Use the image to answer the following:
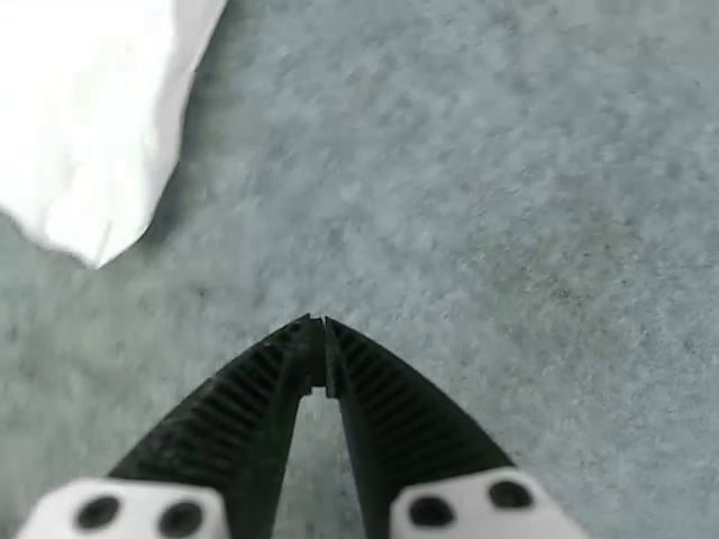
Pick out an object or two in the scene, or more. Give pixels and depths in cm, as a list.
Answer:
- white shirt [91,112]: 21.2 cm

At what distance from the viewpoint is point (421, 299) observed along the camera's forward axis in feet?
0.876

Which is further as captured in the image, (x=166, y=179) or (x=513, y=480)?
(x=166, y=179)

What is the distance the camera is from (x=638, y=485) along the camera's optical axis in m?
0.326

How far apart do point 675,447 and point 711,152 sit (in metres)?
0.184

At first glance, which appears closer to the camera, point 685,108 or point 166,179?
point 166,179

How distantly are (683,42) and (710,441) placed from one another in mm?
247

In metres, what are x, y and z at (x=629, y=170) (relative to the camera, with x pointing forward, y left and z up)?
(0.272, -0.147, 0.049)

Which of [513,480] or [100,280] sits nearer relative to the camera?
[513,480]

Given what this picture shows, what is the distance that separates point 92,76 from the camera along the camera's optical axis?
0.210 m

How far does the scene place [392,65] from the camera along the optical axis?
23.5 centimetres

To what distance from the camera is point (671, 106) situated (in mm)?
267

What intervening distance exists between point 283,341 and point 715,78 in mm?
279

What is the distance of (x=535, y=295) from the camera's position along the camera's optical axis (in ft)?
0.914

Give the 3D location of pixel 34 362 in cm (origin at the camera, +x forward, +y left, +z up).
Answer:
(23.7, 14.7, -4.6)

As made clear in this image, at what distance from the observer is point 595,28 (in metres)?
0.250

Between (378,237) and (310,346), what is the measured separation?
13.5cm

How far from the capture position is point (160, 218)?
23.2cm
